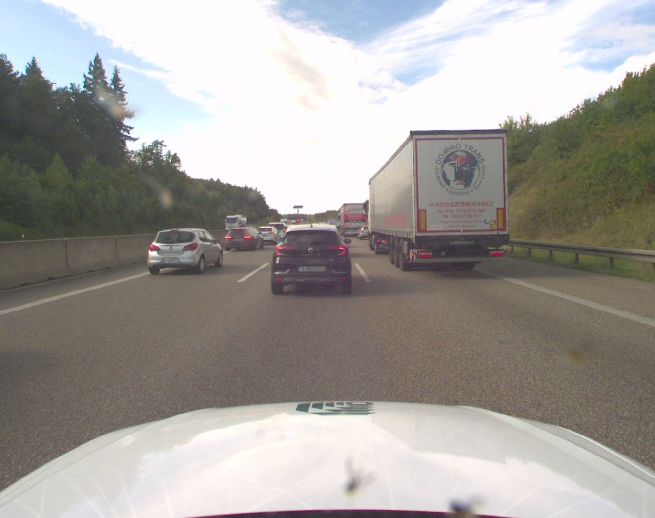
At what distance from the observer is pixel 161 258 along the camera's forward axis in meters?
14.8

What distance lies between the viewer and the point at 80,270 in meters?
15.7

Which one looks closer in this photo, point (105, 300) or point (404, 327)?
point (404, 327)

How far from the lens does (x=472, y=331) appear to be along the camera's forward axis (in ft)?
22.2

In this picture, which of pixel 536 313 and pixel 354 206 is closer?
pixel 536 313

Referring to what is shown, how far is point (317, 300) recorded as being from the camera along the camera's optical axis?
967 centimetres

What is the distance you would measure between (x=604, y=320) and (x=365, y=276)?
7.15m

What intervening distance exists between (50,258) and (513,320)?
42.5 feet

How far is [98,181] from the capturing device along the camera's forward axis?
235 ft

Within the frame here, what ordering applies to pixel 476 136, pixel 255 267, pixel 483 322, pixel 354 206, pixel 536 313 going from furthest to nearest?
pixel 354 206
pixel 255 267
pixel 476 136
pixel 536 313
pixel 483 322

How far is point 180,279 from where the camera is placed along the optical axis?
1399 cm

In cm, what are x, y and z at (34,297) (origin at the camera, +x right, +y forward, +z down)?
(-648, 1056, 82)

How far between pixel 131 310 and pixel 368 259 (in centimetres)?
1280

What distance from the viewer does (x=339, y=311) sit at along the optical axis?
28.0ft

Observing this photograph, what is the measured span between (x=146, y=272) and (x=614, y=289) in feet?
44.8

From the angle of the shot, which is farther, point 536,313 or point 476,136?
point 476,136

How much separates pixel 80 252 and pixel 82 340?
10.6 metres

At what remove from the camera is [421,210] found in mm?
12576

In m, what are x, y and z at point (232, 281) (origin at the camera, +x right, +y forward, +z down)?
(-2.65, 13.14, 0.60)

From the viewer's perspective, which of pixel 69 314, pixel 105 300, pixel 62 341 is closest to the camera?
pixel 62 341

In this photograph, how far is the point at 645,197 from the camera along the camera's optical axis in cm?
2199

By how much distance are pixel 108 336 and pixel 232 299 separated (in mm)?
3462

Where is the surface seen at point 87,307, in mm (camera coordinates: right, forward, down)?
(-4579, 9124, 904)
